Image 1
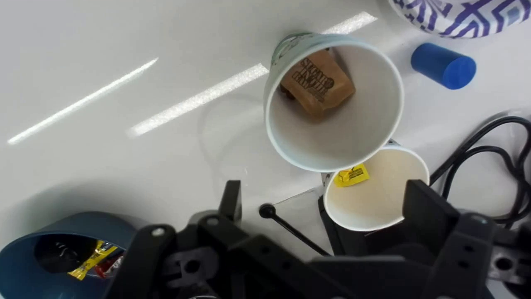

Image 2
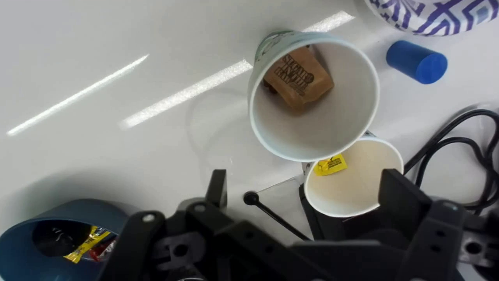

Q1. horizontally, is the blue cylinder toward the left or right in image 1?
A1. right

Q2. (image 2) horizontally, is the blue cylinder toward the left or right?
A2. right

